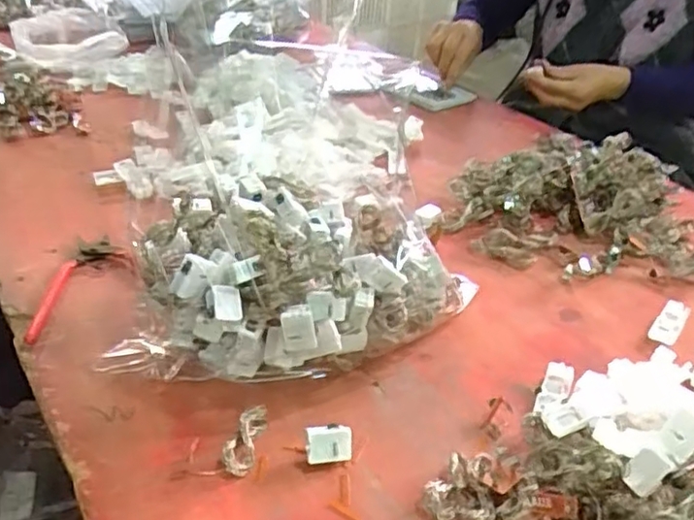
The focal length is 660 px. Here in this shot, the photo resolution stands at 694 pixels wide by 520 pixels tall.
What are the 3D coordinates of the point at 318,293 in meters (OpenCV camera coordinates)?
(-0.018, 0.022, 0.430)

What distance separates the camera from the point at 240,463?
1.298 feet

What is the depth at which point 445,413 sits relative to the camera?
448 millimetres

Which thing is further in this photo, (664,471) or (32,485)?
(32,485)

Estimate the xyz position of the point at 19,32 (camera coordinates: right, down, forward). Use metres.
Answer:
(-0.554, -0.385, 1.110)

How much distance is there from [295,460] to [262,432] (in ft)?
0.092

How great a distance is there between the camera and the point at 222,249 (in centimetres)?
44.5

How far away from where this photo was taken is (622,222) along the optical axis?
0.654 m

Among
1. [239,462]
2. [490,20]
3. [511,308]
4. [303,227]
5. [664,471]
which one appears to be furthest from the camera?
[490,20]

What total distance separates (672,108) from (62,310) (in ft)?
3.331

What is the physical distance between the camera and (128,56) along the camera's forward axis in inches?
42.25

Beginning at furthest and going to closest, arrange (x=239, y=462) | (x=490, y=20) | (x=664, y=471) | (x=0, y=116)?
(x=490, y=20), (x=0, y=116), (x=239, y=462), (x=664, y=471)

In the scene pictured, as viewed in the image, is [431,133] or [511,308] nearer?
[511,308]

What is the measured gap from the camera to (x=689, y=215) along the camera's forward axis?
2.255 feet

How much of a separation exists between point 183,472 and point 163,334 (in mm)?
113

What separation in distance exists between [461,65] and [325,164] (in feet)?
1.432

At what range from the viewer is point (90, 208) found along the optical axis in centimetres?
66.8

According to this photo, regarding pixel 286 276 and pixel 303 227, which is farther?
pixel 303 227

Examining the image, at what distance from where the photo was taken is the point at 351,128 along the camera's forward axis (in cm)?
83.1

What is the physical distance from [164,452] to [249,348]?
8.3 centimetres

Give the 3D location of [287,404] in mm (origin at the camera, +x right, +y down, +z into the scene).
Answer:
(-40, 97, 443)

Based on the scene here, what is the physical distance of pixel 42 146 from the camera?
0.788 meters

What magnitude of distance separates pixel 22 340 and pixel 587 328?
0.441 m
